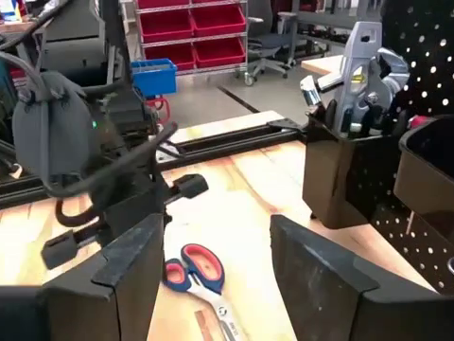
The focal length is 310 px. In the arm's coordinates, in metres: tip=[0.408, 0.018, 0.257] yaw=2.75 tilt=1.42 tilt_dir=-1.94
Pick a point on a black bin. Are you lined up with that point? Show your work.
Black bin: pixel (442, 188)
Spot straight below the gripper: below the picture
Error right in the picture ~ 0.139 m
Error up in the picture ~ 0.070 m
Picture right, in the arm's axes = (cos(yaw), sin(yaw)) = (cos(2.75), sin(2.75)) = (-0.924, 0.382)
Picture up, in the arm's axes = (-sin(yaw), cos(yaw)) = (-0.382, -0.924)
Move = error right * picture right + error up * picture up = 0.139 * (-0.924, 0.382) + 0.070 * (-0.382, -0.924) = (-0.155, -0.012) m
New position = tip + move = (0.408, 0.018) + (-0.155, -0.012) = (0.253, 0.006) m
Length of the move = sqrt((-0.155)**2 + (-0.012)**2) = 0.155 m
Lined up (within 0.02 m)? 0.155 >= 0.02, so no
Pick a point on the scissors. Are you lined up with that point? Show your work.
Scissors: pixel (187, 279)
Spot straight below the gripper: below the picture
Error right in the picture ~ -0.045 m
Error up in the picture ~ 0.191 m
Picture right, in the arm's axes = (cos(yaw), sin(yaw)) = (cos(2.75), sin(2.75)) = (-0.924, 0.382)
Picture up, in the arm's axes = (-sin(yaw), cos(yaw)) = (-0.382, -0.924)
Move = error right * picture right + error up * picture up = -0.045 * (-0.924, 0.382) + 0.191 * (-0.382, -0.924) = (-0.031, -0.194) m
New position = tip + move = (0.408, 0.018) + (-0.031, -0.194) = (0.377, -0.176) m
Length of the move = sqrt((-0.031)**2 + (-0.194)**2) = 0.196 m
Lined up (within 0.02 m)? 0.196 >= 0.02, so no
